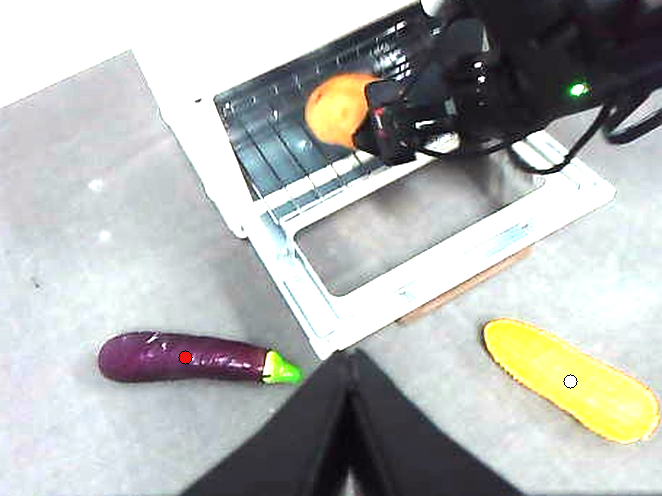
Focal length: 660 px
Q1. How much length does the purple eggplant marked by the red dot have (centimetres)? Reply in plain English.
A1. End to end, the purple eggplant marked by the red dot spans about 16.0 cm.

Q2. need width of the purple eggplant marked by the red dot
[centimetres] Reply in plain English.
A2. The purple eggplant marked by the red dot is roughly 3.6 cm across.

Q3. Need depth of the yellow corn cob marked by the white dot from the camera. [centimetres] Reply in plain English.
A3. The yellow corn cob marked by the white dot has a depth from the camera of 48.7 cm.

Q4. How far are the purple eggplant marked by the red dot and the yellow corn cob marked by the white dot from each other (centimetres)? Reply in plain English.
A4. In the real scene, the purple eggplant marked by the red dot and the yellow corn cob marked by the white dot are separated by 30.0 cm, point to point.

